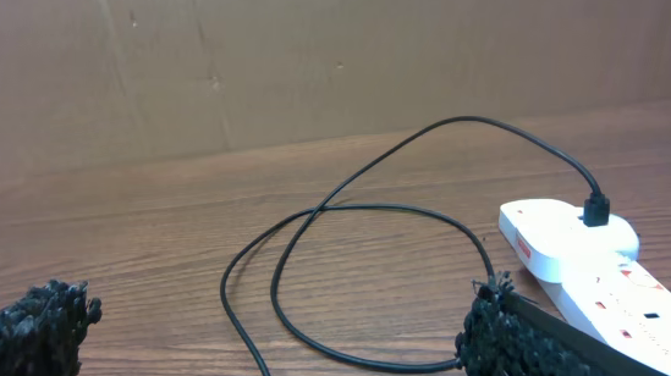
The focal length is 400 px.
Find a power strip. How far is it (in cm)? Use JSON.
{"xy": [611, 299], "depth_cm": 25.9}
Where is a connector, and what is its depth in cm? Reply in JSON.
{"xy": [598, 203], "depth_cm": 26.8}
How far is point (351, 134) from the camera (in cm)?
62.9
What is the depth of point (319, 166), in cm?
55.4
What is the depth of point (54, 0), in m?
0.582
